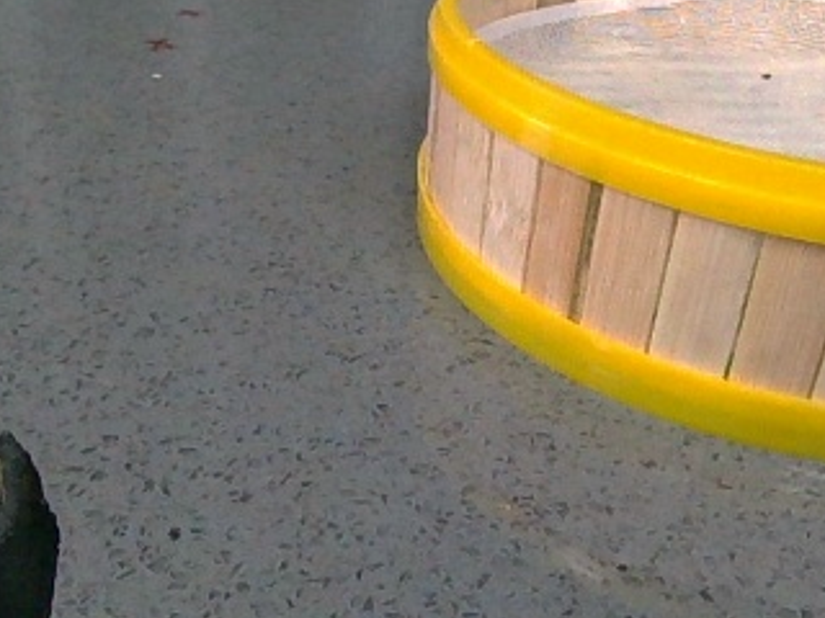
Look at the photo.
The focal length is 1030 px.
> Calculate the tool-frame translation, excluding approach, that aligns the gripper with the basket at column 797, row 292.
Right by 7.6cm, down by 3.4cm.
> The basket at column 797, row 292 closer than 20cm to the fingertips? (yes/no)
Yes.
